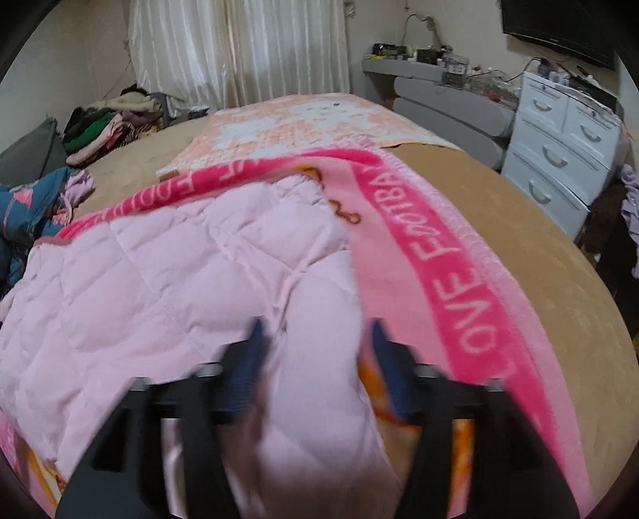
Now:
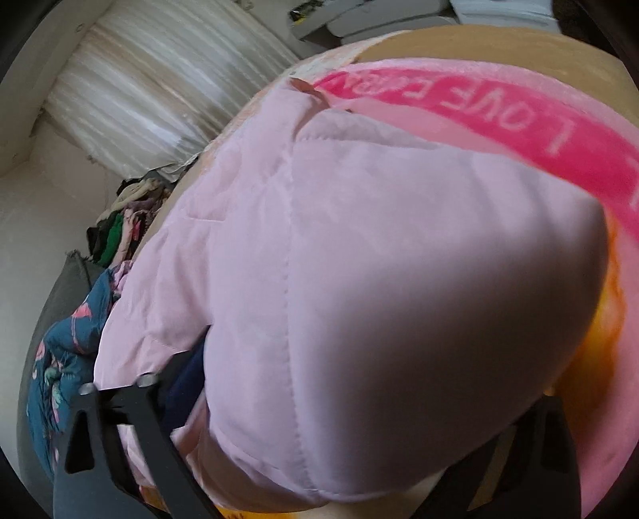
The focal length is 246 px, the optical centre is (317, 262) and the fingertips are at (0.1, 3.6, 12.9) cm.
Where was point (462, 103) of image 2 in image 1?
[450, 294]
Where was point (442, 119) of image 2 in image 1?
[424, 301]
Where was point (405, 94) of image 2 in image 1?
[413, 245]
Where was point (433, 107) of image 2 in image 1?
[426, 281]
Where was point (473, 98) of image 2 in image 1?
[462, 295]
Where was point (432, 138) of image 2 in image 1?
[401, 319]
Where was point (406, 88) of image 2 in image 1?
[419, 237]
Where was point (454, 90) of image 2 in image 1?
[453, 276]
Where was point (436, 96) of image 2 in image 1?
[436, 269]
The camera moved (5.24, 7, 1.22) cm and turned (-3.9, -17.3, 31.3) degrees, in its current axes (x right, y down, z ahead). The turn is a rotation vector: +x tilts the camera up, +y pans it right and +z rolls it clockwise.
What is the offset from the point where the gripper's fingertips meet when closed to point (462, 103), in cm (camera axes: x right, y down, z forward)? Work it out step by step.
In image 1: (450, 294)
Lens distortion: too large to triangulate
Depth by eye: about 15.0 cm
Right of the camera: about 12.5 cm
Down from the camera: about -13.7 cm
From the fingertips = (right, down, depth) - fingertips = (12.5, -13.7, 15.0) - (0.1, 3.6, 12.9) = (12.4, -17.3, 2.1) cm
Between the fingers? no
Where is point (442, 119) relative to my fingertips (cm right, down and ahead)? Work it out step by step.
In image 1: (424, 301)
Lens distortion: too large to triangulate
Depth by eye: about 16.0 cm
Right of the camera: about 10.4 cm
Down from the camera: about -11.9 cm
From the fingertips = (right, down, depth) - fingertips = (10.4, -11.9, 16.0) - (0.1, 3.6, 12.9) = (10.3, -15.5, 3.1) cm
Between the fingers? no
